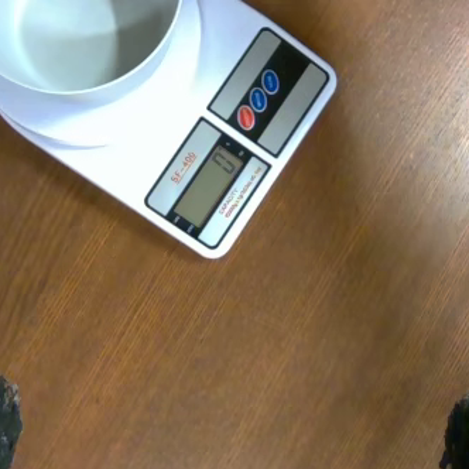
**Question:** What's the camera depth reading for the display at <214, 178>?
**Answer:** Its depth is about 29.8 cm.

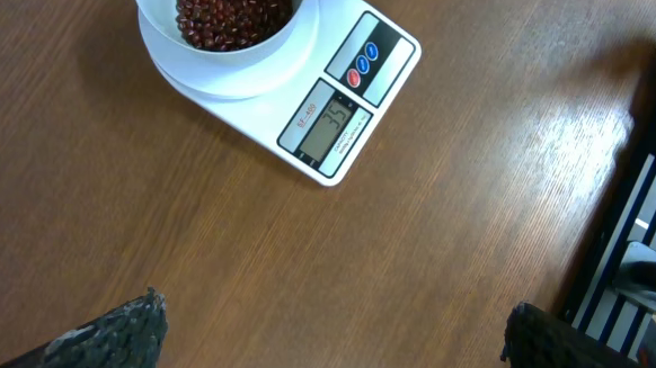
**Question:** What's the camera depth reading for the bowl at <165, 25>?
**Answer:** Its depth is about 26.1 cm.

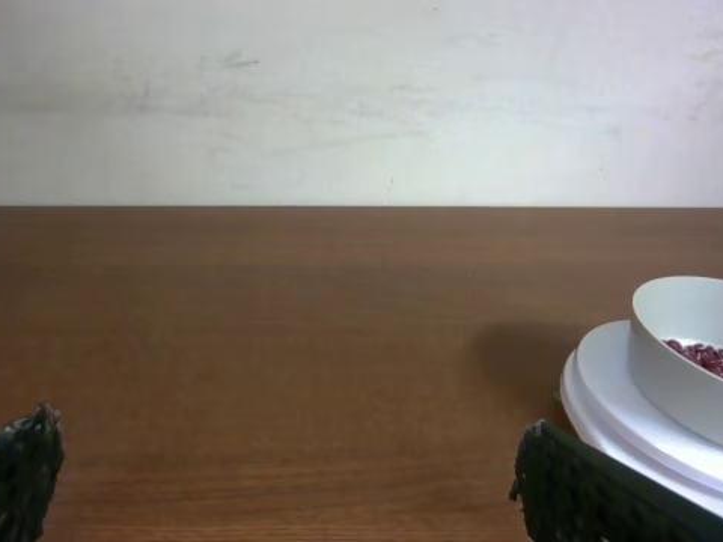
**Question:** What's the camera depth reading for the bowl at <693, 309>?
**Answer:** Its depth is about 31.8 cm.

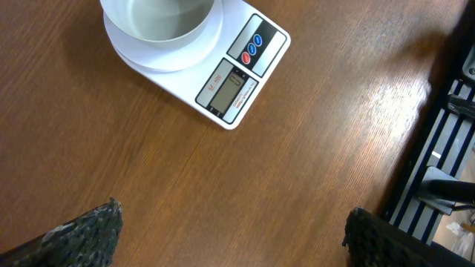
**Question:** What's the camera depth reading for the scale at <213, 73>?
**Answer:** Its depth is about 30.3 cm.

